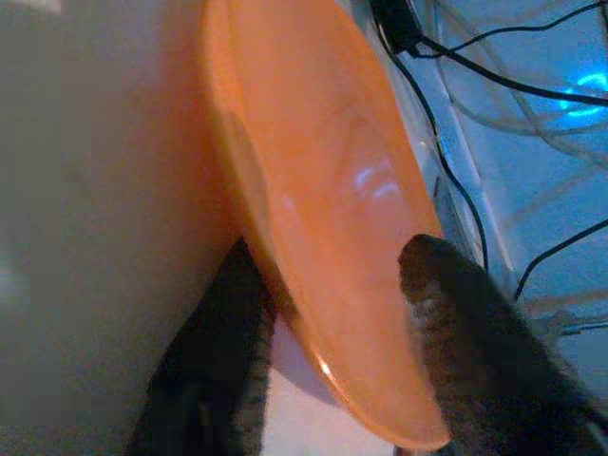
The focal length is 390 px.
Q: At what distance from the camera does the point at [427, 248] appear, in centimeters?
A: Around 9.1 centimeters.
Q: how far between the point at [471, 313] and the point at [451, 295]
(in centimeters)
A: Around 0.6 centimeters.
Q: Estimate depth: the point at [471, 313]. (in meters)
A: Around 0.069 meters.
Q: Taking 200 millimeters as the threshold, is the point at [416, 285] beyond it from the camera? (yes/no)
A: No.
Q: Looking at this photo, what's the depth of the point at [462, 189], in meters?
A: Around 0.502 meters.
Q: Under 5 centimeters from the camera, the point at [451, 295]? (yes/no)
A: No.
